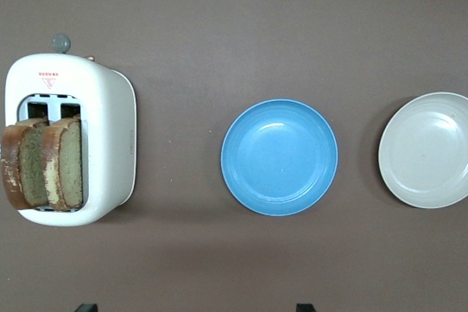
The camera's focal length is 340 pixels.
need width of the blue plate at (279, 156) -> 7.9 inches
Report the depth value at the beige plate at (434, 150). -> 22.9 inches
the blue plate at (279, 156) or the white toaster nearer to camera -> the white toaster
